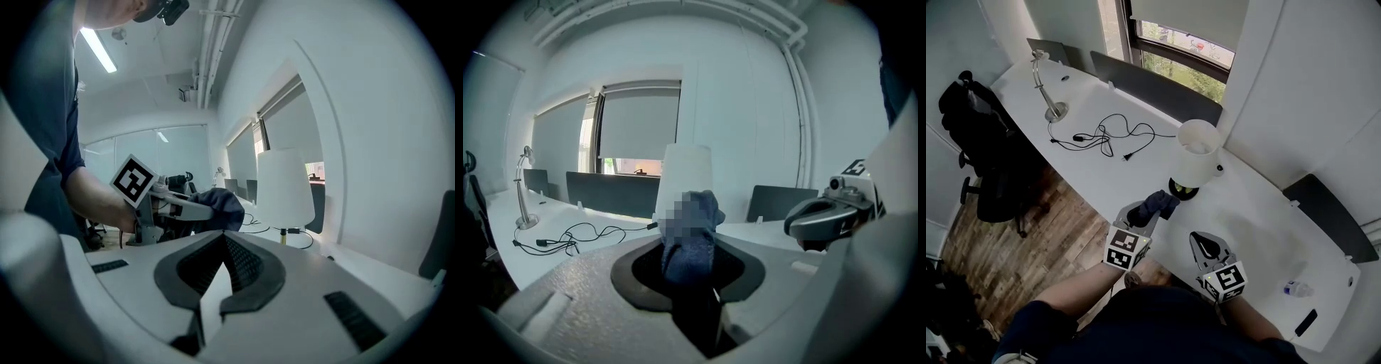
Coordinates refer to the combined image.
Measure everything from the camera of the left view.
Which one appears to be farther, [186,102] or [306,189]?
[186,102]

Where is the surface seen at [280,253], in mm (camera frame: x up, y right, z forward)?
(-52, 38, 64)

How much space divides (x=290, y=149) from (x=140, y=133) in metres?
3.002

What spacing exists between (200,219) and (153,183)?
0.101m

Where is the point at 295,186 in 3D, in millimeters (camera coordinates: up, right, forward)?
(-14, 144, 207)

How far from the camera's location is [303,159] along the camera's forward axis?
22.0 centimetres

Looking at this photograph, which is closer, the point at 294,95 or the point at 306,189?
the point at 306,189

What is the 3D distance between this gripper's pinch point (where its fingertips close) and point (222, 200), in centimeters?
9.7

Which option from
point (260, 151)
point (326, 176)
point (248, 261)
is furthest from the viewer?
point (260, 151)

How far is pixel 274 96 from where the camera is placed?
2.708 feet

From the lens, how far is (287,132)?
0.855 m

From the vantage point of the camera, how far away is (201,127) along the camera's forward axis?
2387mm

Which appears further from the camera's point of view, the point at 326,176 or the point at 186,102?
the point at 186,102

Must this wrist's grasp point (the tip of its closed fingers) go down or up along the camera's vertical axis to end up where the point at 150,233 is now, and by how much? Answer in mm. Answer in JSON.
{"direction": "down", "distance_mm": 39}

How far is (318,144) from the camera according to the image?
0.597 metres

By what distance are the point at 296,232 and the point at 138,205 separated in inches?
25.18

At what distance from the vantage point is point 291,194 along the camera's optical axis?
0.207 m

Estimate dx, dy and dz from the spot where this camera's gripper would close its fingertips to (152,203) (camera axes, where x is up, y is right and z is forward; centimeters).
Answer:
(1.6, -11.4, 4.5)

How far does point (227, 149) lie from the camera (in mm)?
2451

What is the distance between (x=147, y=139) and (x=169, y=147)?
59.5cm

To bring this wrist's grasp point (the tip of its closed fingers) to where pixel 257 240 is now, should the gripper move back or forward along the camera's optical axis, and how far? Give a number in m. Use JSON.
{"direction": "back", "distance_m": 0.022}

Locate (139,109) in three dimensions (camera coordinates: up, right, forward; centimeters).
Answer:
(176.6, -219.6, 192.5)

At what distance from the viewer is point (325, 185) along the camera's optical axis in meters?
0.411

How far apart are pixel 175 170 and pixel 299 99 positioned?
2402 mm

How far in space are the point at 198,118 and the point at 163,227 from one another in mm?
2758

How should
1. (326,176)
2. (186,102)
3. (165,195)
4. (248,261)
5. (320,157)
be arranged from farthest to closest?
(186,102) > (320,157) > (326,176) > (165,195) > (248,261)

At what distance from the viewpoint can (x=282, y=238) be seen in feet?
0.907
